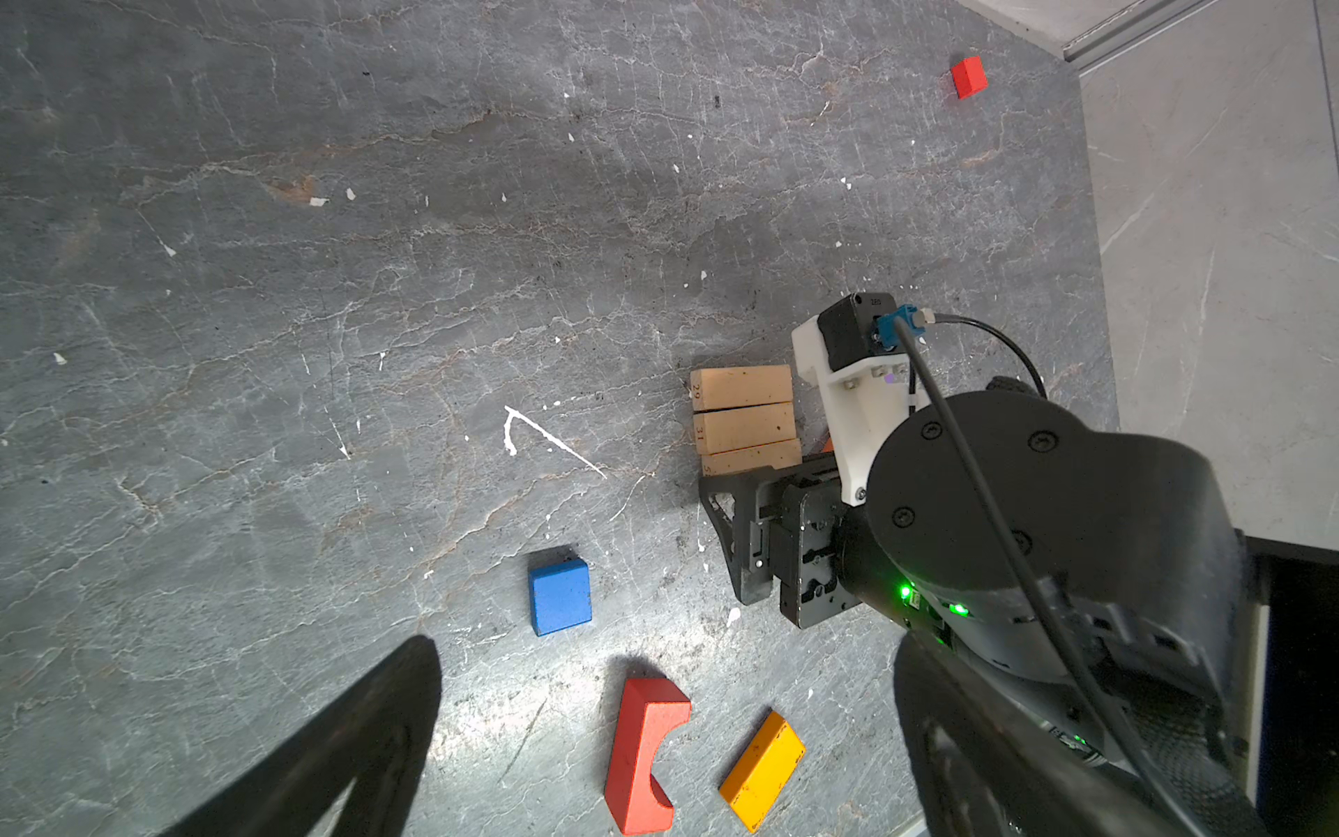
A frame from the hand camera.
Operator: How wide should I open the fingers to get around the blue cube? Measure in m.
Robot: 0.031 meters
Operator: If you stretched a string from the blue cube near column 560, row 585 straight to the orange block near column 657, row 707, how long would it be?
a: 0.083 meters
b: 0.025 meters
c: 0.046 meters
d: 0.014 meters
Robot: a
